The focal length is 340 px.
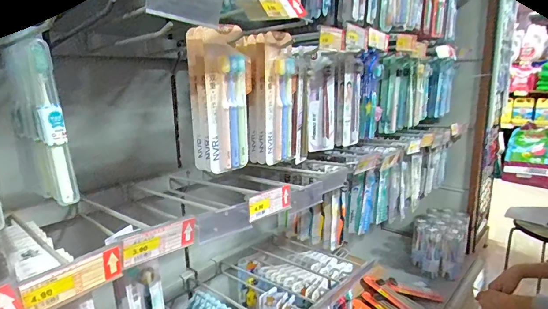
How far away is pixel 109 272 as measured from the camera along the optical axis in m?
0.39

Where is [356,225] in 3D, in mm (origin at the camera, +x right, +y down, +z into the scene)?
(248, 212, 1031)

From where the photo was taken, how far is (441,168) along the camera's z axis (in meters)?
1.54

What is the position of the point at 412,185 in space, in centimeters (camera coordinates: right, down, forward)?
(49.1, 10.8, 121.9)

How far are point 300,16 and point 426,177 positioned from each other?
1099mm

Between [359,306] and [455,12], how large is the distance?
1030 millimetres

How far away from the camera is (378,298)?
3.966ft

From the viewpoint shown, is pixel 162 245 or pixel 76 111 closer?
pixel 162 245

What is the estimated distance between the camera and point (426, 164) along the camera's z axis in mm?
1368

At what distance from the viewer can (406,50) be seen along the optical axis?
35.50 inches

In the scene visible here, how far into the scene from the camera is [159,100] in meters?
0.80

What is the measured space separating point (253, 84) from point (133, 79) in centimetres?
28.8

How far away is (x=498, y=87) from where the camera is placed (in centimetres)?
166.5

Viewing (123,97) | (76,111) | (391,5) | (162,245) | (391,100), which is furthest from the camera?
(391,100)

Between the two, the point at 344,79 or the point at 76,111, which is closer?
the point at 76,111

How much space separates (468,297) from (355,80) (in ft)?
3.53

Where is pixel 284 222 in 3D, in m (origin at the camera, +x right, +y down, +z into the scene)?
(0.032, 0.214, 1.090)

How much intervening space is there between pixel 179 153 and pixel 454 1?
99.7 cm

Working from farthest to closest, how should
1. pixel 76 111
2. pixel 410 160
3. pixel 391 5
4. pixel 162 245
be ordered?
1. pixel 410 160
2. pixel 391 5
3. pixel 76 111
4. pixel 162 245

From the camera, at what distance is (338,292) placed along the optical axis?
78.8 cm

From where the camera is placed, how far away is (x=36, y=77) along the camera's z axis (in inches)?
15.74

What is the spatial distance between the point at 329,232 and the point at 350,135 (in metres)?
0.28

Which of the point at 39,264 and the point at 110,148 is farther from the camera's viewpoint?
the point at 110,148
